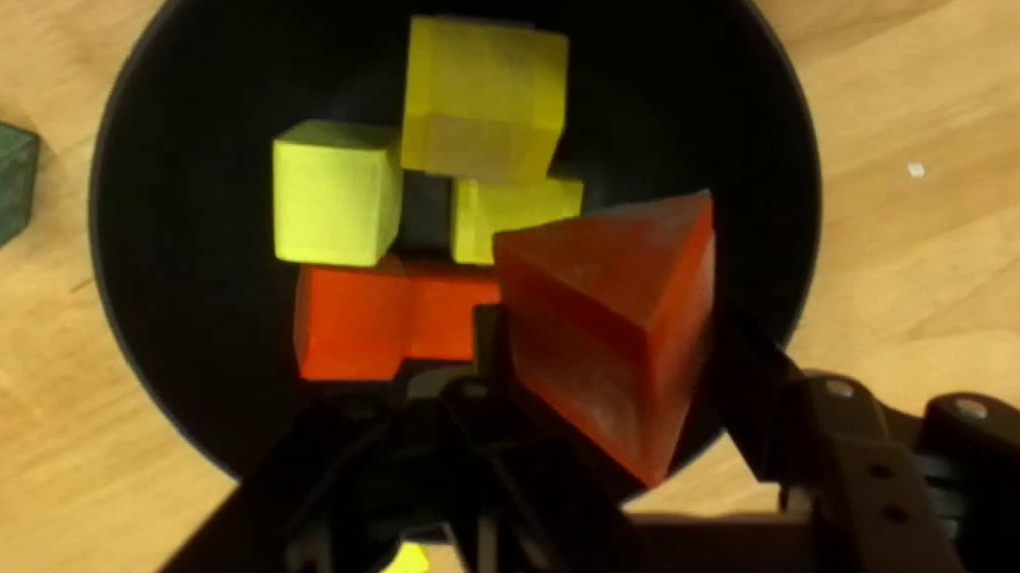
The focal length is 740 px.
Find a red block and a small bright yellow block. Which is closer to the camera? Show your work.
Red block: pixel (602, 271), depth ~ 14.1 cm
Small bright yellow block: pixel (335, 166), depth ~ 19.5 cm
Compare the depths: 14.1 < 19.5
Closer to the camera: red block
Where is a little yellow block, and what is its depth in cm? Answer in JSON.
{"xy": [496, 206], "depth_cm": 21.2}
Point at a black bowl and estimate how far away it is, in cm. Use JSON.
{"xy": [268, 50], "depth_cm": 18.7}
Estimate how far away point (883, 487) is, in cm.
9.3
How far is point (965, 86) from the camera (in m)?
0.231
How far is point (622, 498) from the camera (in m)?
0.212
